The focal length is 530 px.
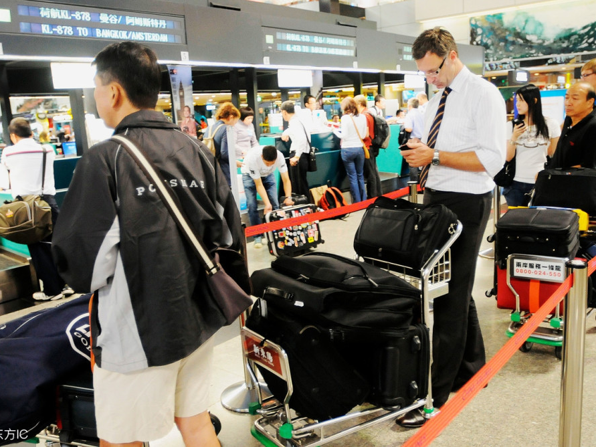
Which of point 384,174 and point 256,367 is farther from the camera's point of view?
point 384,174

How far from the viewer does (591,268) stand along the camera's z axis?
238 centimetres

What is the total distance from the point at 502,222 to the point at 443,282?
1.02m

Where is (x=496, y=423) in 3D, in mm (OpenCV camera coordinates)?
(943, 948, 2529)

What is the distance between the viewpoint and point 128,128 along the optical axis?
4.87 ft

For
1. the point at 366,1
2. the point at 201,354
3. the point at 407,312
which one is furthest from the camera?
the point at 366,1

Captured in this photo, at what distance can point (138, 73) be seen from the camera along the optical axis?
4.92 feet

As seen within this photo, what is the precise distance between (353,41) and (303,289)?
7634 mm

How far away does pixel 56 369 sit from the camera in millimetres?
1948

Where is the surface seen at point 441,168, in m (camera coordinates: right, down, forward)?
(0.69, -0.26, 2.55)

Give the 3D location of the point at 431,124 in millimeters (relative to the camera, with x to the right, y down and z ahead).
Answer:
(655, -485, 2624)

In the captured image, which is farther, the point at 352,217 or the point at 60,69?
the point at 352,217

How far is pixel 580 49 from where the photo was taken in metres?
16.3

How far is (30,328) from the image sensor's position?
2.04m

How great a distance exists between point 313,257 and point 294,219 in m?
1.20

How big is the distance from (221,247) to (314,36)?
7.03 metres

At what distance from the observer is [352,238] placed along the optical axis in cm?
650

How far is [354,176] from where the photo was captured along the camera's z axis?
8.32 metres

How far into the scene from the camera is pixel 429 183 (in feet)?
8.60

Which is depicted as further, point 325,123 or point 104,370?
point 325,123

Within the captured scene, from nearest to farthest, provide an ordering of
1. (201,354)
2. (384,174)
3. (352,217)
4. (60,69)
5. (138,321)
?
(138,321) → (201,354) → (60,69) → (352,217) → (384,174)

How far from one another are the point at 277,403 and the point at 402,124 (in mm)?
8879

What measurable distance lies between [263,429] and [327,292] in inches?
31.1
